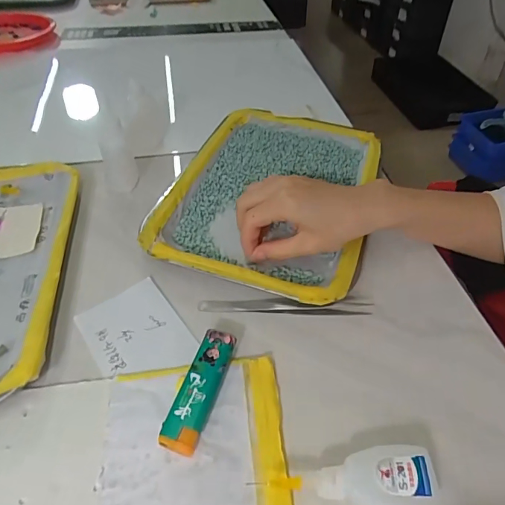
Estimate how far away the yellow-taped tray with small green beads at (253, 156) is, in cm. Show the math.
Endpoints: (145, 217), (354, 282)
Actual span ≈ 22.5 cm
Span in the image = √((354 - 145)² + (282 - 217)²) = 219 px
Focal length ≈ 420 px
Distance from the camera = focal length · actual span / span in the image = 420 · 22.5 / 219 = 43.2 cm
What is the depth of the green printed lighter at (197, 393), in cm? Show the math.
Endpoints: (223, 332), (172, 451)
Actual span ≈ 8.5 cm
Span in the image = √((223 - 172)² + (451 - 332)²) = 129 px
Distance from the camera = focal length · actual span / span in the image = 420 · 8.5 / 129 = 27.7 cm
